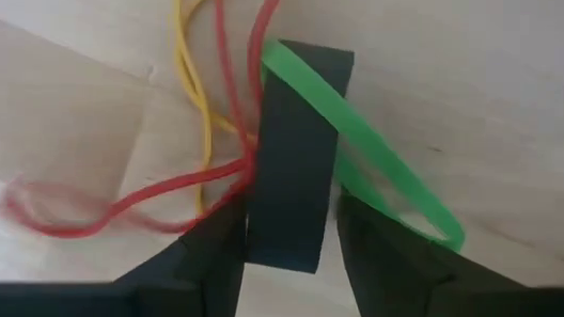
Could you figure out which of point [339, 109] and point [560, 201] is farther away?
point [560, 201]

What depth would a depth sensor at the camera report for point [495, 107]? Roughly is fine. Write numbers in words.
ten centimetres

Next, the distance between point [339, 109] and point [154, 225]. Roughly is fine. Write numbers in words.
seven centimetres

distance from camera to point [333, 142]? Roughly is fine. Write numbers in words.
nine centimetres

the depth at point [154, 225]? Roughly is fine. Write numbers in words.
eleven centimetres

